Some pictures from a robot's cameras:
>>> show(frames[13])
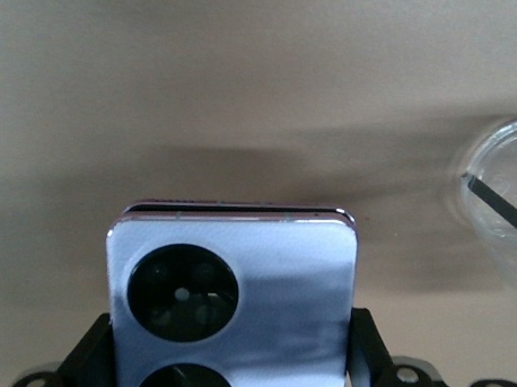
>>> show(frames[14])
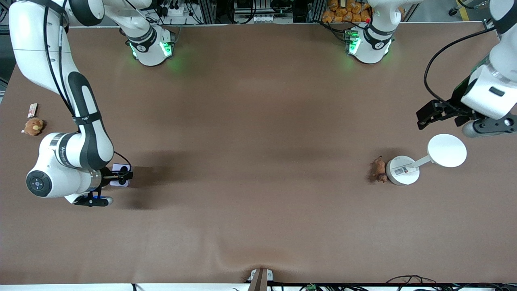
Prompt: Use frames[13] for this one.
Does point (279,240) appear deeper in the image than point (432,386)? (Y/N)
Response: Y

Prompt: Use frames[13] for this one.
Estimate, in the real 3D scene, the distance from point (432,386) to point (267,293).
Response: 5.0 centimetres

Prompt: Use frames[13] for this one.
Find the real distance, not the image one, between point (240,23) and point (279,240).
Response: 8.9 centimetres

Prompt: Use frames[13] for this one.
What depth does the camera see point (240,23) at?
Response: 16.6 centimetres

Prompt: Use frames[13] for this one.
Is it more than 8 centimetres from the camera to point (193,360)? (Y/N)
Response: Y

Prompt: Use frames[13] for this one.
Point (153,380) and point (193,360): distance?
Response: 1.5 centimetres

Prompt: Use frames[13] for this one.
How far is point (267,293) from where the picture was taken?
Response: 13.4 centimetres

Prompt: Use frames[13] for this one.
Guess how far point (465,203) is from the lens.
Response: 20.0 centimetres

